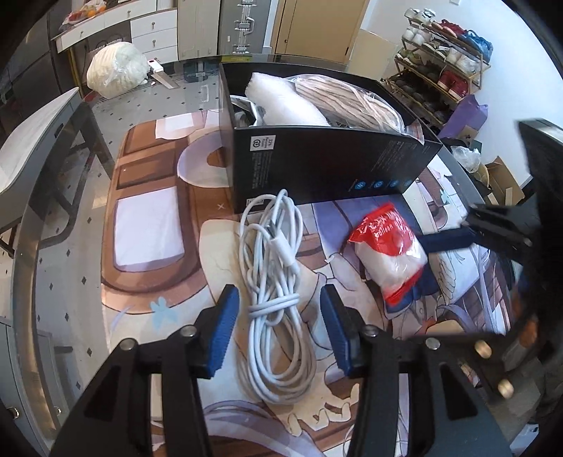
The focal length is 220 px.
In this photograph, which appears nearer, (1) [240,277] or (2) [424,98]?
(1) [240,277]

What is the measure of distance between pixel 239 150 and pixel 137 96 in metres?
1.500

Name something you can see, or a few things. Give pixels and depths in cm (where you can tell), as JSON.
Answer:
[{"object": "printed mat", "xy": [151, 225], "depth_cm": 13.7}, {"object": "coiled white cable", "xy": [273, 292]}, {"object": "shoe rack", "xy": [440, 67]}, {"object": "white foam roll", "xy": [282, 102], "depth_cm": 12.8}, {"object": "white stuffed bag", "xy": [116, 69]}, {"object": "grey chair", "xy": [32, 148]}]

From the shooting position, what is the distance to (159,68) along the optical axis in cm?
27.4

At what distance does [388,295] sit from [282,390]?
0.300 ft

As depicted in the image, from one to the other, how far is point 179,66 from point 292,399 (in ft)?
5.986

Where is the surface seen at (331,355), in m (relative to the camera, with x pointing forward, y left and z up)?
(0.117, -0.032, -0.076)

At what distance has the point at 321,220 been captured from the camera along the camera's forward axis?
6.40 inches

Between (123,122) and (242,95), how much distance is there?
3.687 feet

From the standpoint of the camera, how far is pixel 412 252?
13.3cm

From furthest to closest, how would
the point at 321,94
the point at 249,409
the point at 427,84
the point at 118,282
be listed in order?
the point at 427,84
the point at 321,94
the point at 118,282
the point at 249,409

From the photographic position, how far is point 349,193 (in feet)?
0.554

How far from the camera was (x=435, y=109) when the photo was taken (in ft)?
3.312

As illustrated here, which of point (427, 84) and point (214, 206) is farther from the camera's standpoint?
point (427, 84)

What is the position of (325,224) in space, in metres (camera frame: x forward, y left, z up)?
(0.162, -0.035, 0.007)

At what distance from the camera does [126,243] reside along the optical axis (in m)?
0.127

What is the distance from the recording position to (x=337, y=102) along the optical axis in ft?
0.465

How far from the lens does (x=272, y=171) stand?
4.85 inches
